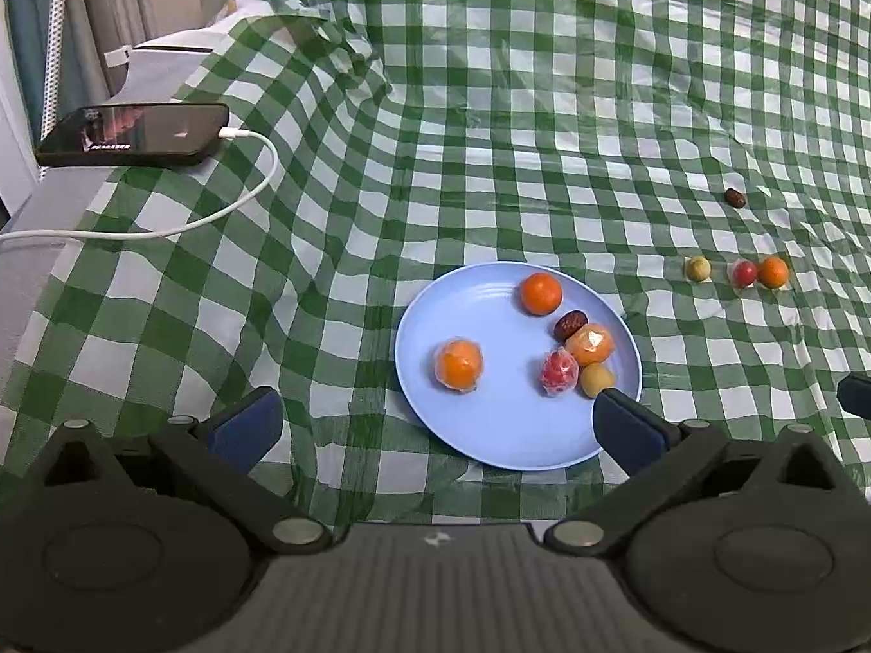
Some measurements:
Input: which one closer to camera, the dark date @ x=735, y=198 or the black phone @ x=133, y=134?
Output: the black phone
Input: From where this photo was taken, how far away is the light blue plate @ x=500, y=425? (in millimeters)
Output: 341mm
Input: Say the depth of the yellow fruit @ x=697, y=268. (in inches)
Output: 17.9in
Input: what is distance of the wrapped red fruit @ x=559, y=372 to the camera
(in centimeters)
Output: 35.1cm
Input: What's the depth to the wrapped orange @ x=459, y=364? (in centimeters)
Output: 34.2cm
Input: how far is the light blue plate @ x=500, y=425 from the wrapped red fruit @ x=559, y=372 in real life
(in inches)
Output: 2.4in
